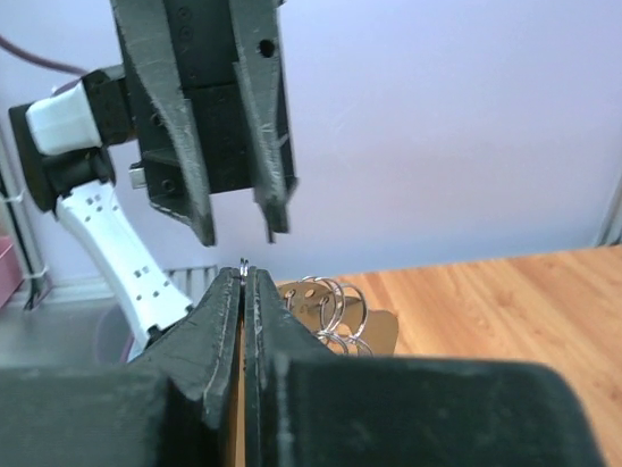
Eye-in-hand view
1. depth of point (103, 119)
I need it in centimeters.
34.1 centimeters.
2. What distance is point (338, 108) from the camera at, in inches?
29.0 inches.
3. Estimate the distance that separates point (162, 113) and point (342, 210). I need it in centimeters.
65.7 centimeters.
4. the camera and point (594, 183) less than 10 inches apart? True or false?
False.
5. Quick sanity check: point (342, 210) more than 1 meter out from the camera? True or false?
False.
